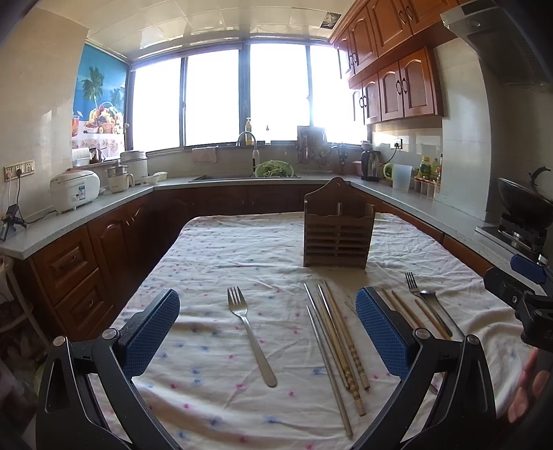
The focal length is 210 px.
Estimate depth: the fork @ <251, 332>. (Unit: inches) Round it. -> 11in
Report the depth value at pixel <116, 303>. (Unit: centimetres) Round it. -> 91cm
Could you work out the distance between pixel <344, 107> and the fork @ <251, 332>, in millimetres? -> 2265mm
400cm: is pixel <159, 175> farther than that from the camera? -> no
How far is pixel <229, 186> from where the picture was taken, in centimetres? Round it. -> 140cm
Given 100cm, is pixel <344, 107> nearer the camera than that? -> no
